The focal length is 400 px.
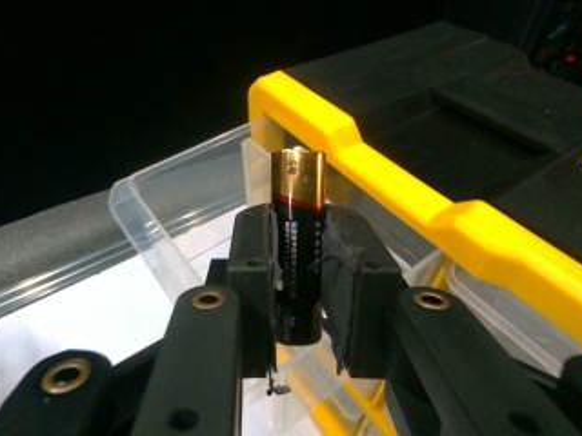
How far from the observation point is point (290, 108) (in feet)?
0.639

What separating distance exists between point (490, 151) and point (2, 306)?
4.670 feet

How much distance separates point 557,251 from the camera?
0.131 m

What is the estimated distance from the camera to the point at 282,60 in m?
1.470

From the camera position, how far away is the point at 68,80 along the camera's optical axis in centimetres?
104.9

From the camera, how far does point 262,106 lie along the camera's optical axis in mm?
214

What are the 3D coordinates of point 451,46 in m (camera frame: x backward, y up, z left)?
(-0.243, 0.103, -0.095)

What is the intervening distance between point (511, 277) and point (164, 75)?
4.168ft

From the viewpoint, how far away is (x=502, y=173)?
171mm

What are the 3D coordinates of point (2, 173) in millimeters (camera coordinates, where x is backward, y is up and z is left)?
(-1103, 133, 859)

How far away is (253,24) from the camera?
1.304 metres

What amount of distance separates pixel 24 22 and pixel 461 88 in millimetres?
1094

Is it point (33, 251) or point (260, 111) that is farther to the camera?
point (33, 251)

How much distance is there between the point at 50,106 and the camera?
3.479 feet

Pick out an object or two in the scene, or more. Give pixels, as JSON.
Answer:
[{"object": "clear drawer", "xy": [173, 204]}, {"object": "black AA battery", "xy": [295, 188]}]

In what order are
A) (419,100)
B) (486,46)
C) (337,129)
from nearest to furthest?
1. (337,129)
2. (419,100)
3. (486,46)

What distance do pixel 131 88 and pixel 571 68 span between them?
186.3 cm

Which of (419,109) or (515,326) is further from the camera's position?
(419,109)
